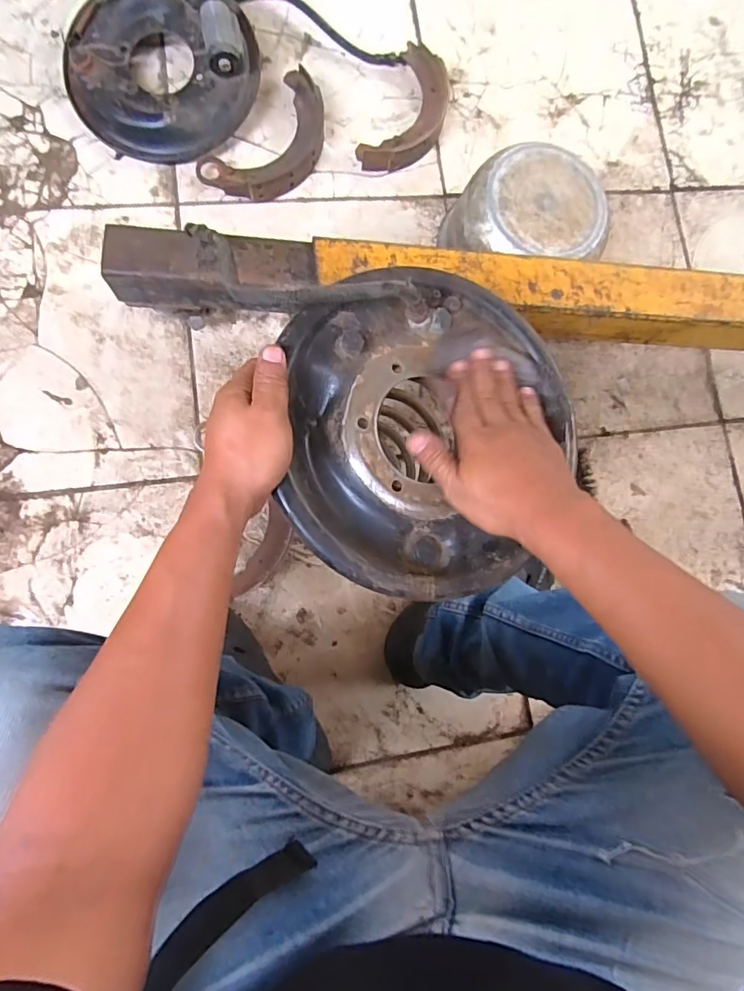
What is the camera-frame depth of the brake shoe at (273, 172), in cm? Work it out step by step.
Edge pixels: (205, 185), (313, 79)
Physical size parallel to the image plane ≈ 22.4 cm
Size in pixels = √((313 − 205)² + (185 − 79)²) = 151 px
Focal length ≈ 510 px
Distance = focal length × physical size ÷ size in pixels = 510 × 22.4 ÷ 151 = 75.7 cm
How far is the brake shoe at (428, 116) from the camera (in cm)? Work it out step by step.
Edge pixels: (428, 48), (366, 171)
Physical size parallel to the image plane ≈ 21.3 cm
Size in pixels = √((428 − 366)² + (171 − 48)²) = 138 px
Distance = focal length × physical size ÷ size in pixels = 510 × 21.3 ÷ 138 = 78.7 cm
